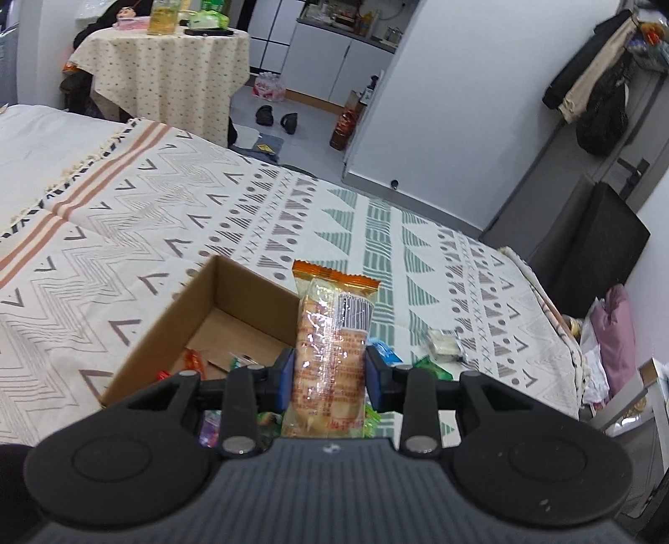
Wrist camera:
* **estimated 3D distance, pixel <278, 91> to the open brown cardboard box at <209, 318>:** 251.7 cm
* **pixel <174, 412> to pixel <208, 149> dist:** 74.0 cm
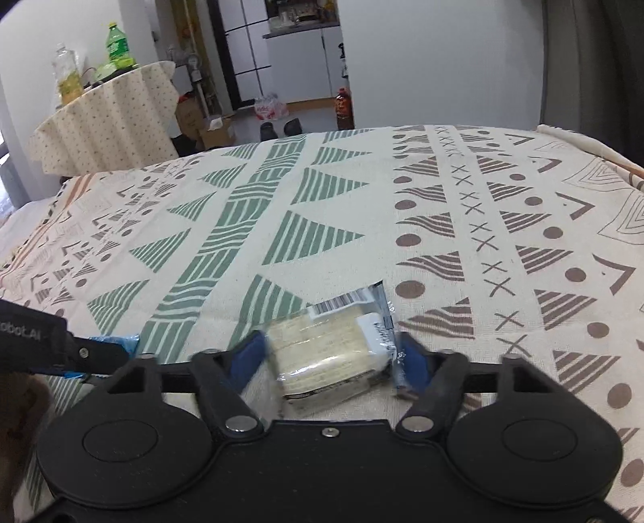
* **estimated 3D distance, the draped round table at <105, 121> to pixel <265, 258>:** 83.3 cm
* **pixel <165, 349> to pixel <204, 132> dist:** 205.9 cm
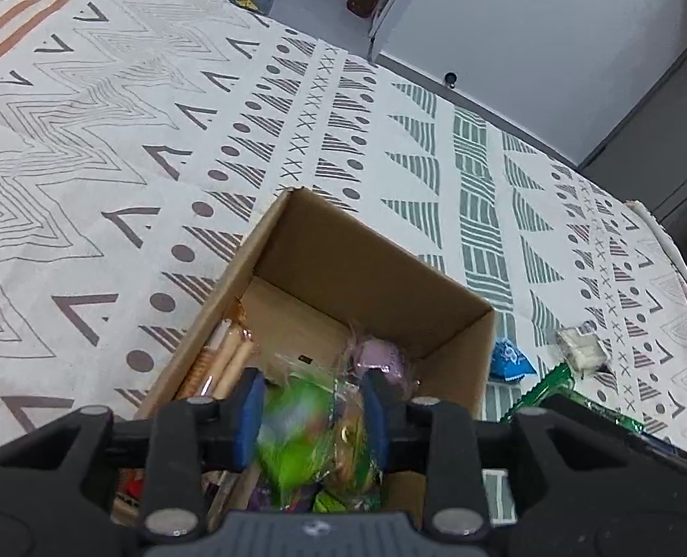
* **estimated 3D distance, the open cardboard box at <391, 265> to pixel <571, 432>:** 22.7 cm
* **pixel <683, 128> to pixel <410, 384> dist:** 155.1 cm
